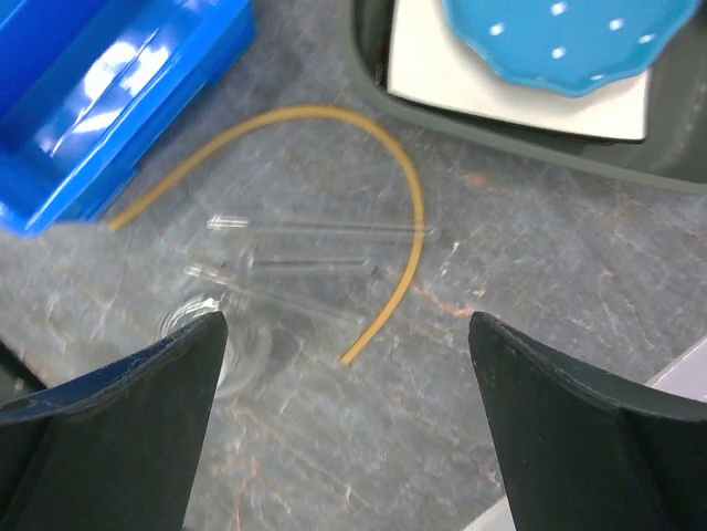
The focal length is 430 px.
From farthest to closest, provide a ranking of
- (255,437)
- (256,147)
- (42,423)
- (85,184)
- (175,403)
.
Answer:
(255,437) > (256,147) > (85,184) > (175,403) > (42,423)

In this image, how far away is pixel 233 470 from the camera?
0.36 m

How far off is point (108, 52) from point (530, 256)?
0.36 meters

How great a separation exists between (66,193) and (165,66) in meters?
0.09

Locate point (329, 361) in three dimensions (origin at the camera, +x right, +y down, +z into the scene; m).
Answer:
(-0.018, 0.079, 0.360)

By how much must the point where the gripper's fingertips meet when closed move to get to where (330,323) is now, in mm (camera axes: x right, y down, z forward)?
(-15, 26, 207)

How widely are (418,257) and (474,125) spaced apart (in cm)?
11.0

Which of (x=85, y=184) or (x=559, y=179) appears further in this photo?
(x=559, y=179)

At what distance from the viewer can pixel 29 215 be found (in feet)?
0.79

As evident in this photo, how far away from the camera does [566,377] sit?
0.09 metres

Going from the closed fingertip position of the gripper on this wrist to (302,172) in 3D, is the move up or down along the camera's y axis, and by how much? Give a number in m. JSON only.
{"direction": "up", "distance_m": 0.094}

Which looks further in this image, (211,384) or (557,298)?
(557,298)

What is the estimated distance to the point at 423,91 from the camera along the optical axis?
0.30 meters

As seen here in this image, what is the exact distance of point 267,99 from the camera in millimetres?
324

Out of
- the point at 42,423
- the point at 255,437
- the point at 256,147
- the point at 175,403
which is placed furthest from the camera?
the point at 255,437

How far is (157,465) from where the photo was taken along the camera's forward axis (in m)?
0.10

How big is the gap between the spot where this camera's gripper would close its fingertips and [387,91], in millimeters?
209

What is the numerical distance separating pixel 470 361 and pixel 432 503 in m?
0.14

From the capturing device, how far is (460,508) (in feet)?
1.32

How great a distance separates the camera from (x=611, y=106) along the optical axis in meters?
0.33

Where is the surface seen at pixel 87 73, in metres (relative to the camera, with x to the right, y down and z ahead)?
(-0.183, -0.134, 0.297)

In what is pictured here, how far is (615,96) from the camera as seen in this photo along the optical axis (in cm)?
33.3

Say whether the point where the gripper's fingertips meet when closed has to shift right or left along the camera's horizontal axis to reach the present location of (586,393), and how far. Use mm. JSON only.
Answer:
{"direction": "right", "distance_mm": 46}

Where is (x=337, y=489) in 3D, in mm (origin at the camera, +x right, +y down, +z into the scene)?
(-12, 196, 377)

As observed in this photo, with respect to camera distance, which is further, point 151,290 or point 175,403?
point 151,290

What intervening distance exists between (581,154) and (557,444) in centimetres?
33.4

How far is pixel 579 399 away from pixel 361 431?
32.1 centimetres
